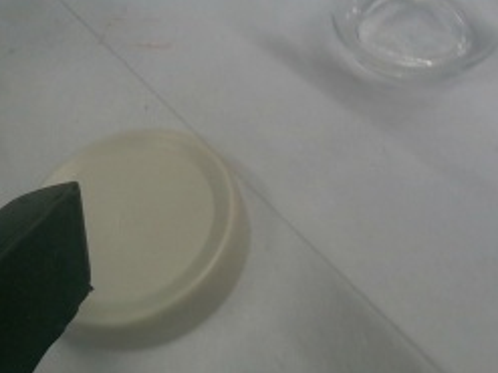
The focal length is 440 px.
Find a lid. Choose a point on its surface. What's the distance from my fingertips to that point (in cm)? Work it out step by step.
Where the fingertips would meet: pixel (298, 196), depth ~ 11.2 cm
Lid: pixel (150, 232), depth ~ 15.5 cm
Forward = object depth - fingertip depth = 15.5 - 11.2 = 4.3 cm
Right of the fingertips ~ -4.9 cm
Down from the fingertips ~ 1.5 cm
Straight-line distance = sqrt(forward**2 + right**2 + down**2) = sqrt(4.3**2 + (-4.9)**2 + 1.5**2) = 6.7 cm
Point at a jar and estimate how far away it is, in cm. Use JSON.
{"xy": [426, 13], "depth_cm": 23.9}
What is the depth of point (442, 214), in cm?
16.8
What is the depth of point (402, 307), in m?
0.148
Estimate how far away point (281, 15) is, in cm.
24.7
